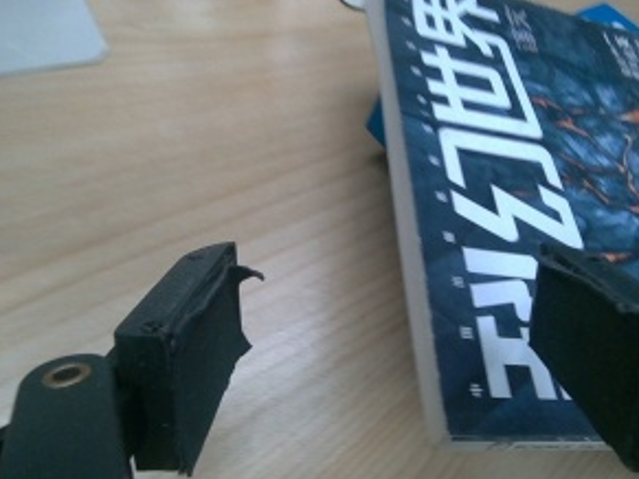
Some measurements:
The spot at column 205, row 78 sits 214 mm from the camera.
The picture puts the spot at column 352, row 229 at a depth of 189 mm.
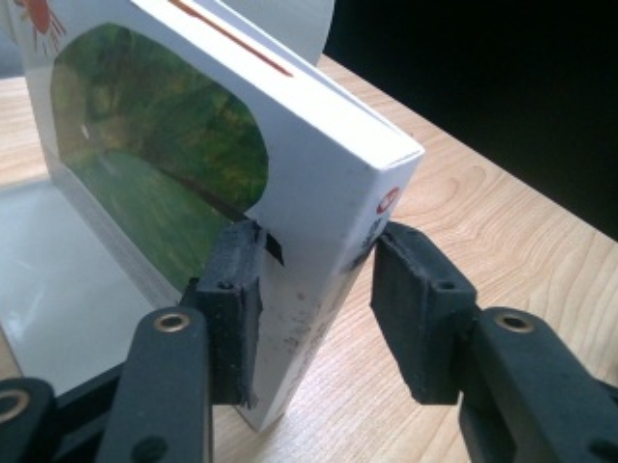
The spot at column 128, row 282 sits 190 mm from the camera.
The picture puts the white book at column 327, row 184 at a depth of 77 mm.
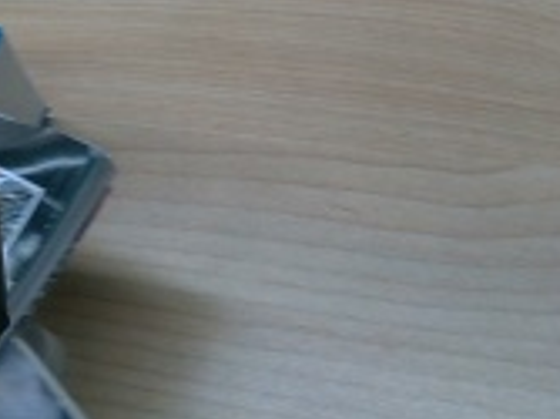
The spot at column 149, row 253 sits 196 mm from the camera.
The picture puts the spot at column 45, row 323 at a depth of 191 mm.
